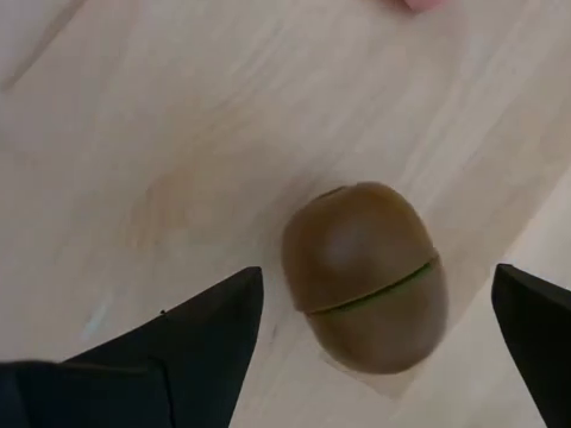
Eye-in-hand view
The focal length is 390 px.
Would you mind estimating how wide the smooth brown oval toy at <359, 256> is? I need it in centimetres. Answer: 4.6 cm or so.
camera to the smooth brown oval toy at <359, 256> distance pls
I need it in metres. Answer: The camera is 0.112 m from the smooth brown oval toy at <359, 256>.
